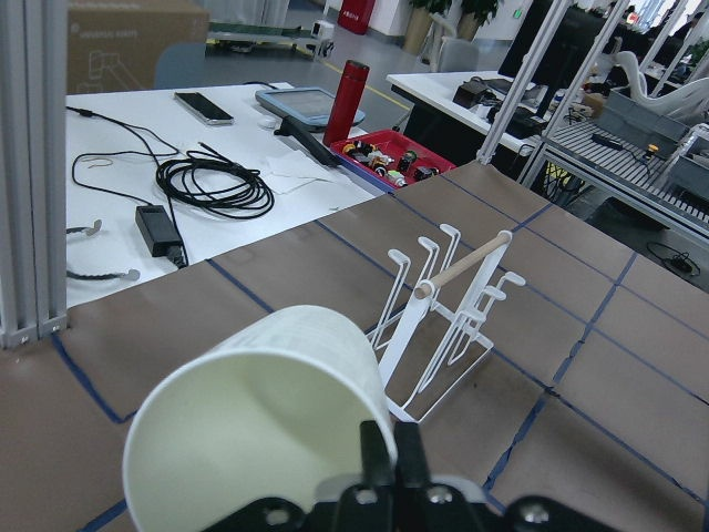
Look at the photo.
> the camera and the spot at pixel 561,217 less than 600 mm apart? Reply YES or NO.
NO.
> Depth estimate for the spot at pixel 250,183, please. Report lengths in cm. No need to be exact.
Roughly 109 cm.
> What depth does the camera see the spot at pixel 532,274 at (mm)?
Roughly 1021 mm.
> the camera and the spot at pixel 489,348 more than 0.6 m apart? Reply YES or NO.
YES.
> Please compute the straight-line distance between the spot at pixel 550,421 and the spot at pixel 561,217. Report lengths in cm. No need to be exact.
Roughly 74 cm.
